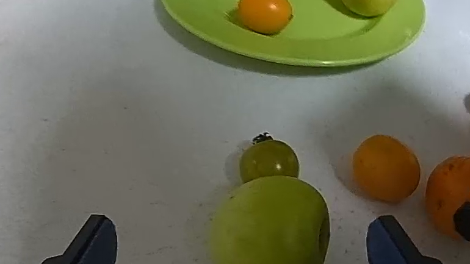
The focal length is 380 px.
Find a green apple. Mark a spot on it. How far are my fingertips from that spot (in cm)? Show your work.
Where the fingertips would meet: pixel (241, 217), depth ≈ 13.1 cm
Green apple: pixel (269, 235), depth ≈ 12.6 cm
Forward = object depth − fingertip depth = 12.6 − 13.1 = -0.5 cm
Right of the fingertips ≈ 1.0 cm
Down from the fingertips ≈ 0.5 cm
Total distance = √(forward² + right² + down²) = √((-0.5)² + 1.0² + 0.5²) = 1.2 cm
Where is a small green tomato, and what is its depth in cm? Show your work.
Position in the image: (268, 160)
Edge pixels: (239, 159), (295, 153)
Apparent span = √((295 − 239)² + (159 − 153)²) = 56 px
Real span ≈ 2.7 cm
Depth = focal length × real span ÷ apparent span = 380 × 2.7 ÷ 56 = 18.3 cm
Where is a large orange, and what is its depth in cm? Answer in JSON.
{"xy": [459, 193], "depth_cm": 14.8}
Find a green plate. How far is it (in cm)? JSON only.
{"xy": [393, 46], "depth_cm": 24.2}
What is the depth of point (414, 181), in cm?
17.1
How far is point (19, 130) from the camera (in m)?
0.21
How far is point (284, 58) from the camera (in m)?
0.23
